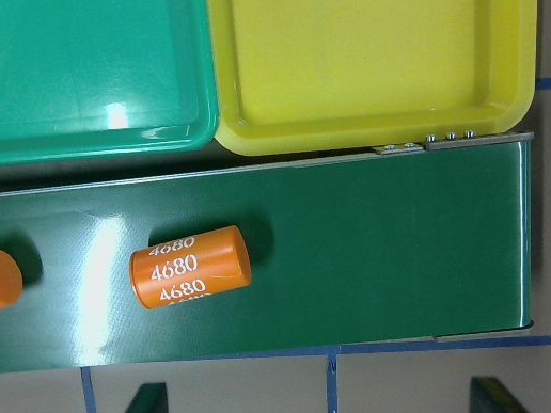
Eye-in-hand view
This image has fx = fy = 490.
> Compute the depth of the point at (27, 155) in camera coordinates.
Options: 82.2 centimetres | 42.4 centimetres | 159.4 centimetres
42.4 centimetres
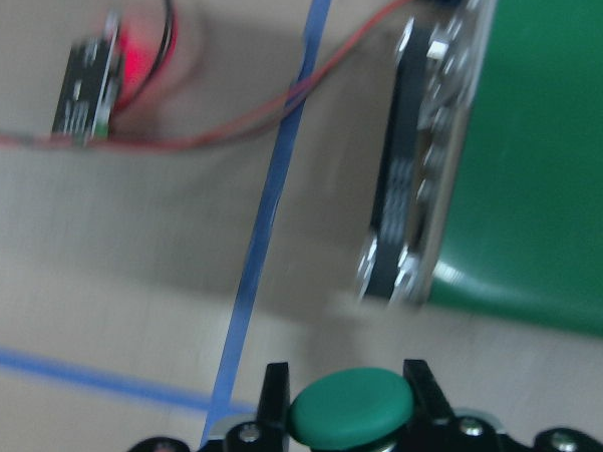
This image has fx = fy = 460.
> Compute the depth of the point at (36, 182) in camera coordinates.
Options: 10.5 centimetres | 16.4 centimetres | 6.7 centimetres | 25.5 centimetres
25.5 centimetres
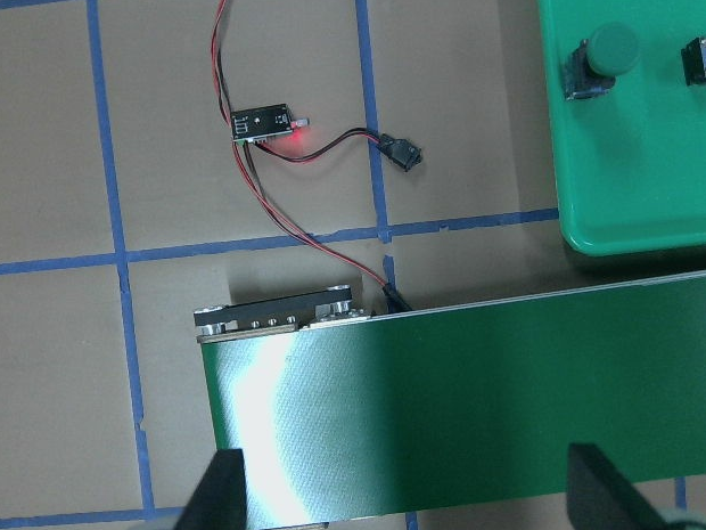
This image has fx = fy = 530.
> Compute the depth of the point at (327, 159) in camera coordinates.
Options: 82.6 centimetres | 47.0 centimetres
47.0 centimetres
